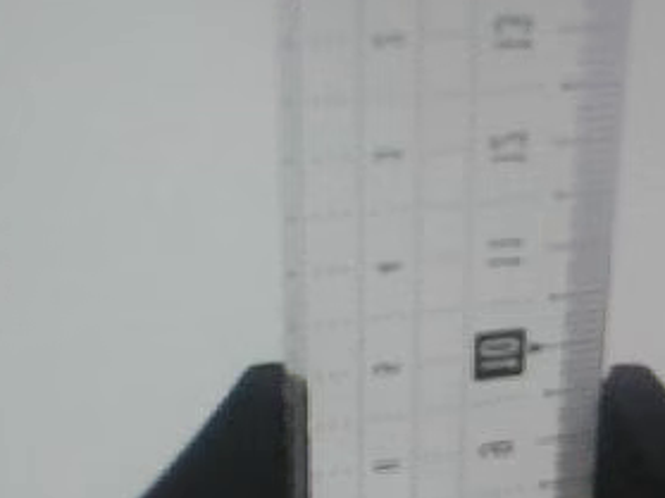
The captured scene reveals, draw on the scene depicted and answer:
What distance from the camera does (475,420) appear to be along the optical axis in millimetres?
121

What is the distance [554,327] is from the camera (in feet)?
0.387

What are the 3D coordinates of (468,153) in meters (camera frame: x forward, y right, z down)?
(0.112, 0.013, -0.009)

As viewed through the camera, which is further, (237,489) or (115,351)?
(115,351)

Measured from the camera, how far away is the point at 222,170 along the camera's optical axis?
0.527 meters

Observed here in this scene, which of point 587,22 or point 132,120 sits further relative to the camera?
point 132,120

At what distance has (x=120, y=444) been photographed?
0.376 m

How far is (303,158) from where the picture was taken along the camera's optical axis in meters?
0.112

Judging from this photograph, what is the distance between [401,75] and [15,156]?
455 millimetres

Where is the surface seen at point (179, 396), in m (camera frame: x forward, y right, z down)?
(0.395, -0.049, 0.048)

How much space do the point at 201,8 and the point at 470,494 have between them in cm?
60.4

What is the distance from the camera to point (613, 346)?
42.2cm

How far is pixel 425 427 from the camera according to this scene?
12.1 cm

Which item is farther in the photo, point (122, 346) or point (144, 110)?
point (144, 110)

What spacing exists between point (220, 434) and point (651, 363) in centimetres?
33.4

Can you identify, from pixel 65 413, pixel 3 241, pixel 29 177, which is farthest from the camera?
pixel 29 177

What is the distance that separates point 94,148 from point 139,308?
0.131 metres

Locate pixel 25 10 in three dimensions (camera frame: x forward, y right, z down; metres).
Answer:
(0.689, -0.178, -0.139)

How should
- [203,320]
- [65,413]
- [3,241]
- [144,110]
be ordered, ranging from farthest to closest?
[144,110] > [3,241] > [203,320] > [65,413]

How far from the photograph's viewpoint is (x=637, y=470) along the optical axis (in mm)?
96

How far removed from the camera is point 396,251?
114 mm

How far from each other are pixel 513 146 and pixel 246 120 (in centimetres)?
46.6
